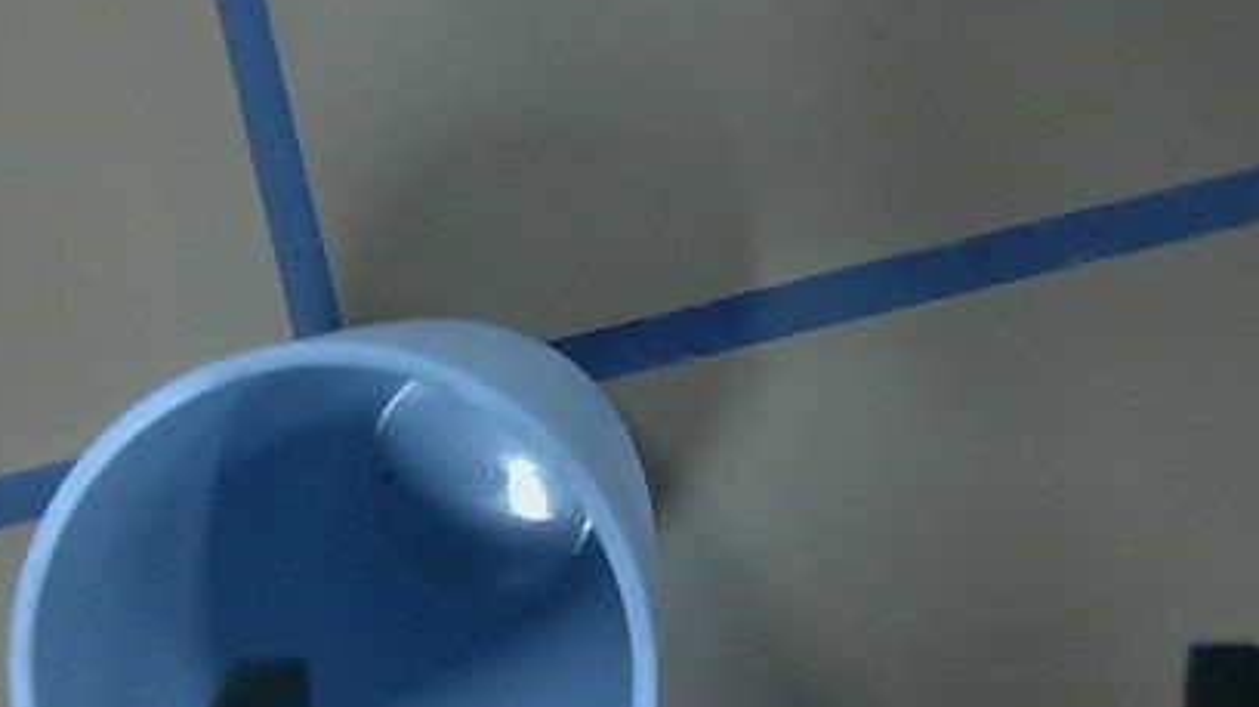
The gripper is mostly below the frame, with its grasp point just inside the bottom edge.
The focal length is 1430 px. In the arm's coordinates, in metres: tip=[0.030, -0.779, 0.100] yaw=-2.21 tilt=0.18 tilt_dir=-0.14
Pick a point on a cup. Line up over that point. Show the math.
Cup: at (396, 504)
Where the gripper would land: (749, 510)
Gap right in the image ≈ -0.065 m
Gap up in the image ≈ 0.002 m
Image right, in the arm's axes = (cos(yaw), sin(yaw)) = (cos(-2.21), sin(-2.21)) = (-0.597, -0.803)
Image up, in the arm's axes = (-sin(yaw), cos(yaw)) = (0.803, -0.597)
Move = gap right × image right + gap up × image up = -0.065 × (-0.597, -0.803) + 0.002 × (0.803, -0.597) = (0.040, 0.051) m
Target = tip + move = (0.030, -0.779) + (0.040, 0.051) = (0.070, -0.728) m
Distance to move = √(0.040² + 0.051²) = 0.065 m
Lined up to begin with (within 0.02 m)? 0.065 ≥ 0.02, so no
